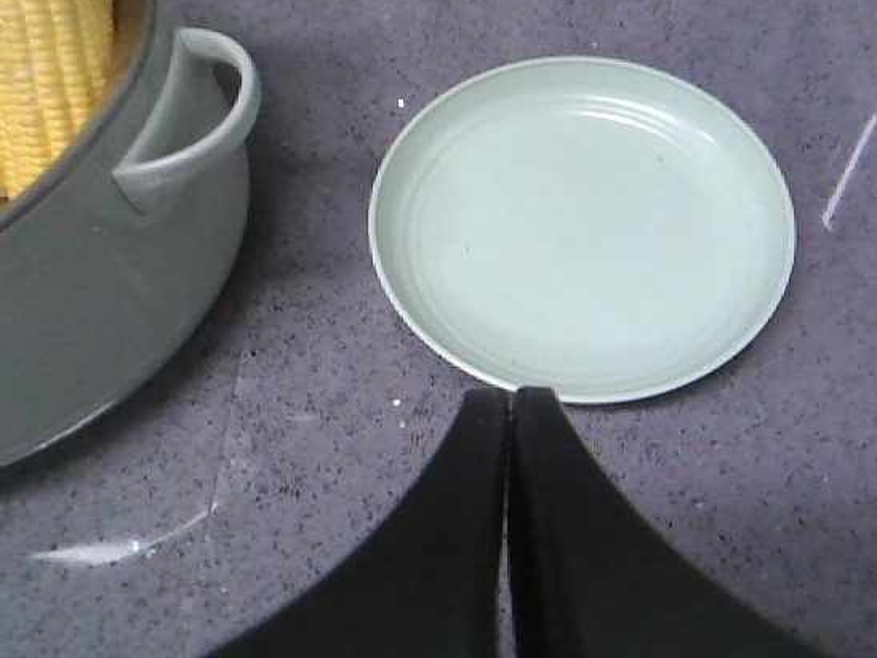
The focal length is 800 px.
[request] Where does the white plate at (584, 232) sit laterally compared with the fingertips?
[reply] Right: 3.8cm
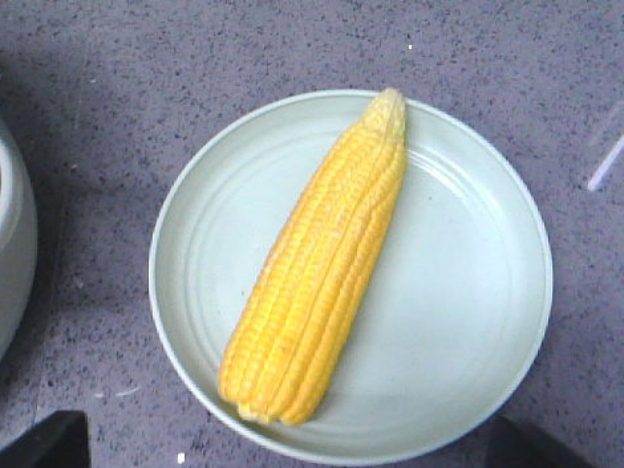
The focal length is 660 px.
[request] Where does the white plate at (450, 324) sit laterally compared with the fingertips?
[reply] Right: 8.1cm
